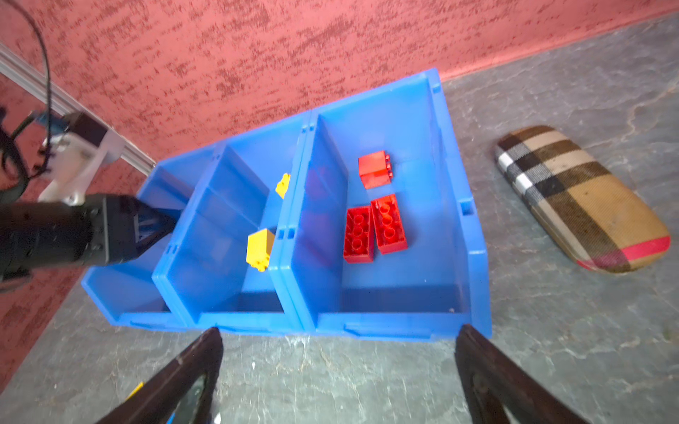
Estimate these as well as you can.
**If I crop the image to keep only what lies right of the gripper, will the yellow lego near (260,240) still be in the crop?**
no

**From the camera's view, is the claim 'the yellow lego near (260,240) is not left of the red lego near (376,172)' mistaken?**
yes

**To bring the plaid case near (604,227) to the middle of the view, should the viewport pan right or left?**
right

